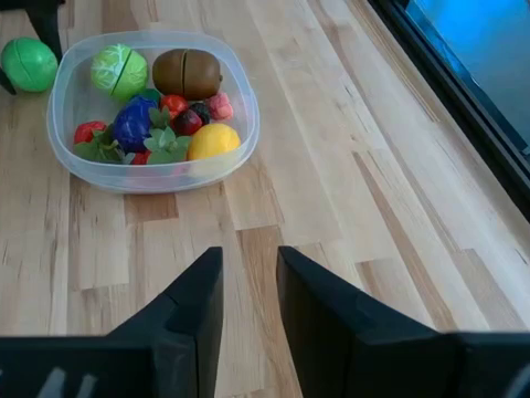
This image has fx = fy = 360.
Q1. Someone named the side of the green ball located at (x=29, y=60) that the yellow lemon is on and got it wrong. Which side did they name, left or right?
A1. Left.

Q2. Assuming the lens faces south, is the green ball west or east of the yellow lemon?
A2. East.

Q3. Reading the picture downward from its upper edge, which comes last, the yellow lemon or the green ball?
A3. The yellow lemon.

